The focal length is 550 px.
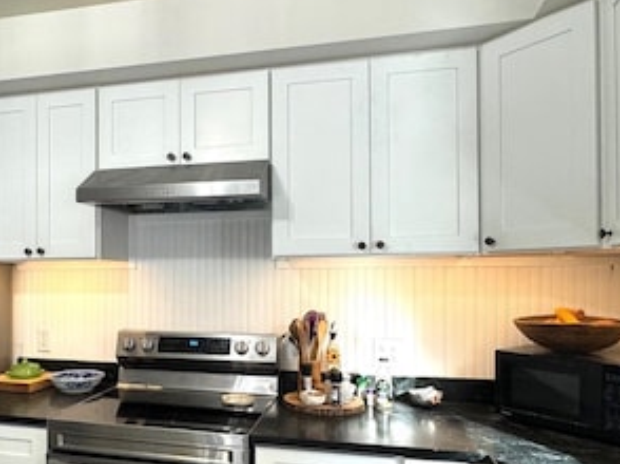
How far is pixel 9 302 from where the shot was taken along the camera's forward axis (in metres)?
2.67

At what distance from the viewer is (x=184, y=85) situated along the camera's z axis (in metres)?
2.33

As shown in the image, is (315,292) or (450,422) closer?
(450,422)

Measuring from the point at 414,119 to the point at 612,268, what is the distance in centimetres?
99

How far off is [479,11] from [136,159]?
1.41 m

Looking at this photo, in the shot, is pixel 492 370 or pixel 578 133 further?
pixel 492 370

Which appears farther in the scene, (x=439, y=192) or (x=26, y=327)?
(x=26, y=327)

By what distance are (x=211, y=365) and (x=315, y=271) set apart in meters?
0.63

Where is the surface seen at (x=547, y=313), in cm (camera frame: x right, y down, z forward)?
(94, 34, 241)

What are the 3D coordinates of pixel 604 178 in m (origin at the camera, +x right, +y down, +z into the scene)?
(0.84, -0.15, 1.79)

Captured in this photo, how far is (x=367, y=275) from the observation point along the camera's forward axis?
250 centimetres

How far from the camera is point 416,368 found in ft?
8.01

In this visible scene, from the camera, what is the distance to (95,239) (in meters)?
2.34

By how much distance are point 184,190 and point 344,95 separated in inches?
28.8

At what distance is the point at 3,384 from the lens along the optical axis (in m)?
2.38

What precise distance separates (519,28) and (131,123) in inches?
59.7

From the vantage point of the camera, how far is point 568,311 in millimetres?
2141

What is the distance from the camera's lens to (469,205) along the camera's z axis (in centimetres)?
217

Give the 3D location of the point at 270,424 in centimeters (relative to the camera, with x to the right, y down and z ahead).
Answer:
(-15, 70, 195)

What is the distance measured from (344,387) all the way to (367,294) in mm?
445

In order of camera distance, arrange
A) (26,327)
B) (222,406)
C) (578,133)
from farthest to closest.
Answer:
1. (26,327)
2. (222,406)
3. (578,133)

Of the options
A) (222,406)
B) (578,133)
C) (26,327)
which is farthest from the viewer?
(26,327)

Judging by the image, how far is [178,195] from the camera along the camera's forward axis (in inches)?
82.1
